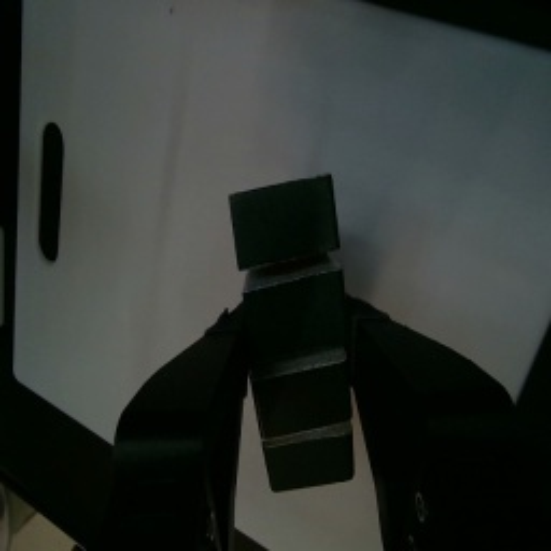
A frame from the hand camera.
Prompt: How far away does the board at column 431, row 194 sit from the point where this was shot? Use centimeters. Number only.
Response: 17.7

